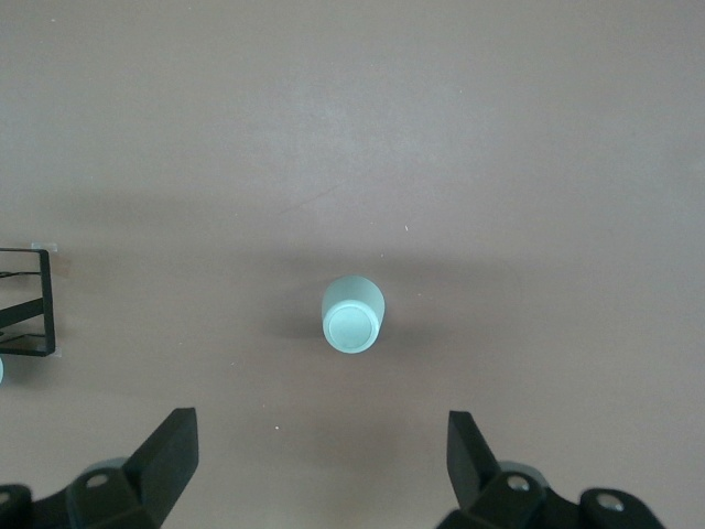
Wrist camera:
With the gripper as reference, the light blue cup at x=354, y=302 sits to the right.
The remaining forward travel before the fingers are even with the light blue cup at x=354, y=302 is 26.5 centimeters.
